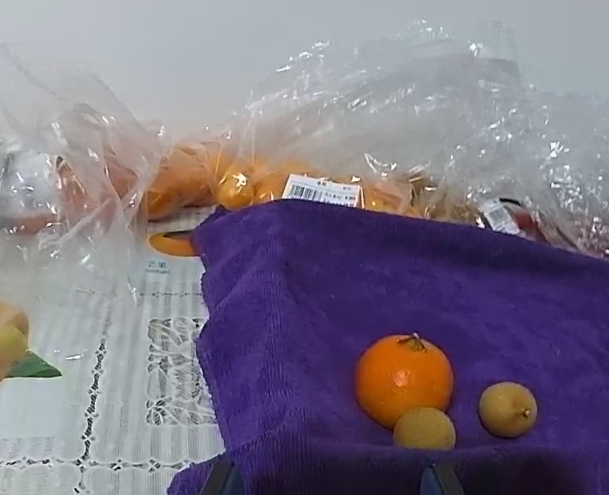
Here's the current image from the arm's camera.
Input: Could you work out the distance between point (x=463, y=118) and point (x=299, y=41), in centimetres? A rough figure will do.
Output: 17
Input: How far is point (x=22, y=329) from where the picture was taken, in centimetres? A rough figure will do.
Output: 22
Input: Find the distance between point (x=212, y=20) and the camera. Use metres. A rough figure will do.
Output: 0.39
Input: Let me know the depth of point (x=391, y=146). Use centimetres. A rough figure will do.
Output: 42
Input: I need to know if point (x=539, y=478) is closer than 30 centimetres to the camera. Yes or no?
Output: Yes.
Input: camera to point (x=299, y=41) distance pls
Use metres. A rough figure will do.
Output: 0.41
